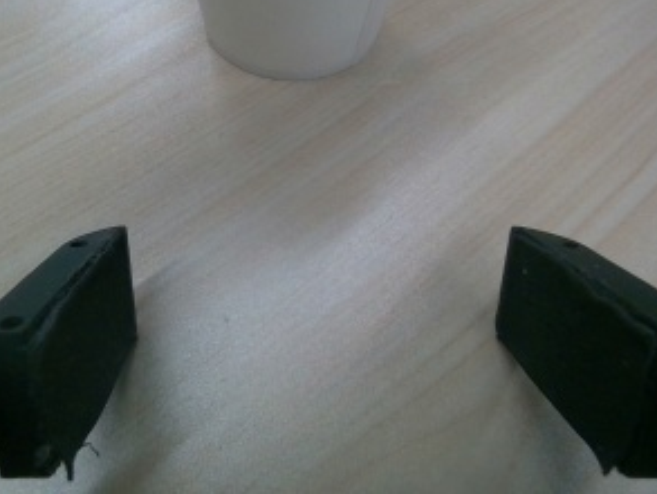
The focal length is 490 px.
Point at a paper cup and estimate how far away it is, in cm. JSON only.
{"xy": [290, 5], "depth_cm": 12.0}
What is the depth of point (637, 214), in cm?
12.5
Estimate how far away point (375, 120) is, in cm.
13.8
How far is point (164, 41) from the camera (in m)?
0.151
